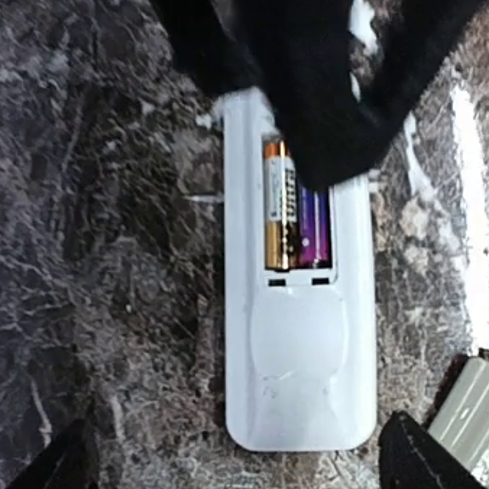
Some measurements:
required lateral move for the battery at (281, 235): right
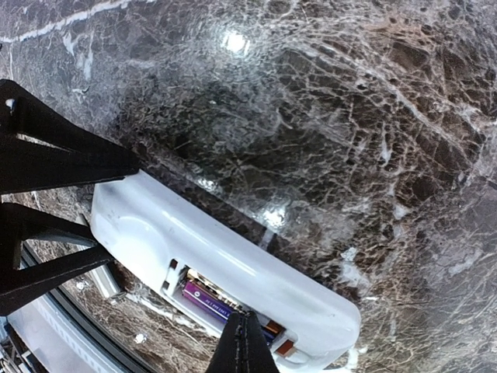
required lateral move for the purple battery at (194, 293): left
